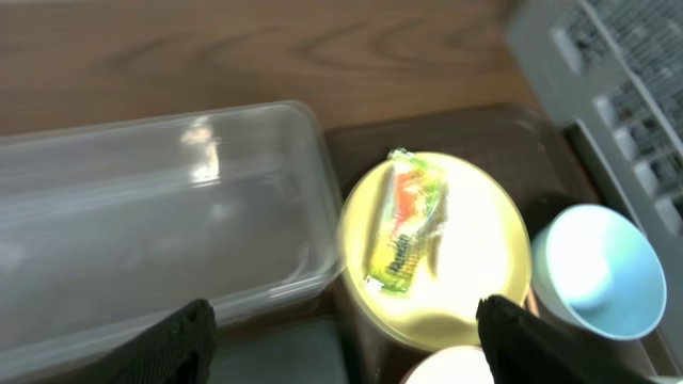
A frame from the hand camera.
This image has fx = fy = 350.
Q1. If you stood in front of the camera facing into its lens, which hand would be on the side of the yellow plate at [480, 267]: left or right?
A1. left

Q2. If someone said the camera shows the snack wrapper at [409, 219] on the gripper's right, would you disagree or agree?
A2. agree

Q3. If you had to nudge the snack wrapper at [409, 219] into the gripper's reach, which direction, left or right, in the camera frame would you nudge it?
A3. left

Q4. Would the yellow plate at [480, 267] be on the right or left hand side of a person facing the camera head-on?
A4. left

